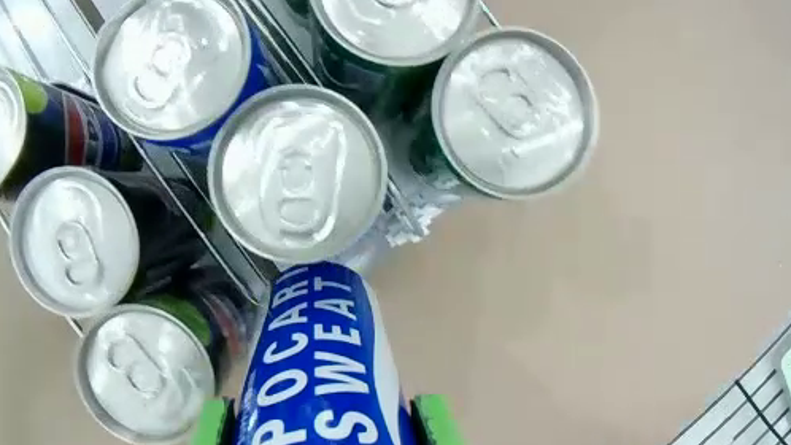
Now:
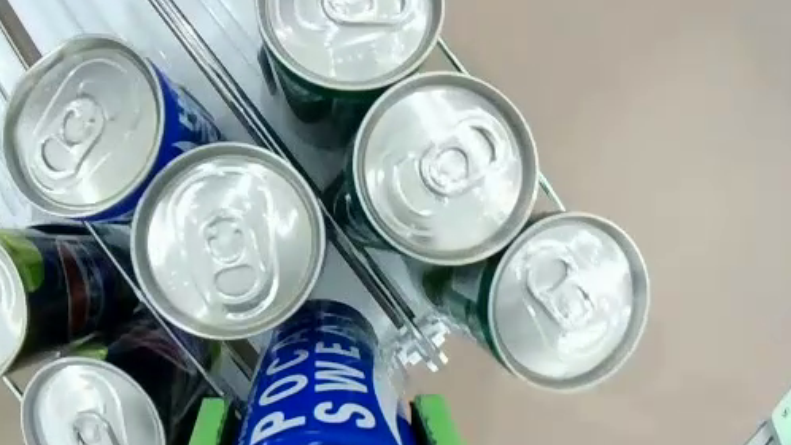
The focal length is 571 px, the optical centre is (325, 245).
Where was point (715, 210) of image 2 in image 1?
[707, 119]
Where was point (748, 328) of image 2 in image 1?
[746, 243]
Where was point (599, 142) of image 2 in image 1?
[585, 42]
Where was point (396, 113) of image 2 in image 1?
out of view
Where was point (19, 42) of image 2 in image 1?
out of view
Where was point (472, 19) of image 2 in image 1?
out of view
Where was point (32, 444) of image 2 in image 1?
[18, 257]
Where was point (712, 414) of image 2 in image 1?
[710, 330]
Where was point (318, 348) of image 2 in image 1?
moved
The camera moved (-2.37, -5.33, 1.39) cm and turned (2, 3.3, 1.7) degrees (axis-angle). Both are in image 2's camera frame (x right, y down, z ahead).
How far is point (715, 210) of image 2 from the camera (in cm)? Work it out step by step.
Match in image 1: (707, 119)
Lens distortion: too large to triangulate
Estimated depth ≈ 29.9 cm
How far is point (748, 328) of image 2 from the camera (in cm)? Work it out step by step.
Match in image 1: (746, 243)
Lens distortion: too large to triangulate
Estimated depth ≈ 30.6 cm
